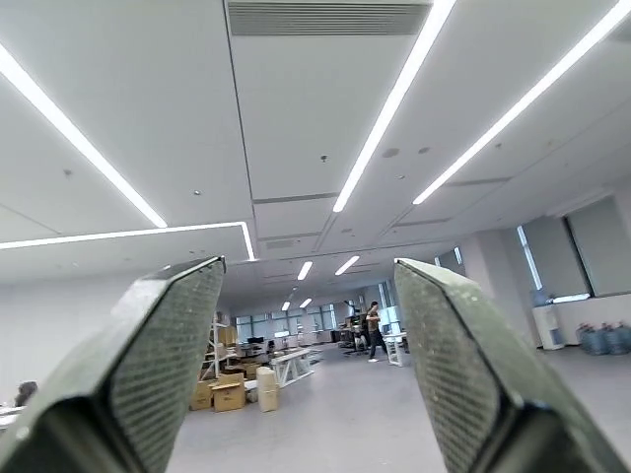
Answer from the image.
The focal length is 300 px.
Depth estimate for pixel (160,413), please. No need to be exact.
Close to 6 centimeters.
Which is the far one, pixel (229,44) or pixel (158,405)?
pixel (229,44)
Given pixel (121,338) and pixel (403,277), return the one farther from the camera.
My answer is pixel (403,277).
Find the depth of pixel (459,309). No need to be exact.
6 centimeters or so.
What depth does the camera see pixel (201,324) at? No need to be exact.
It's about 8 centimeters away.
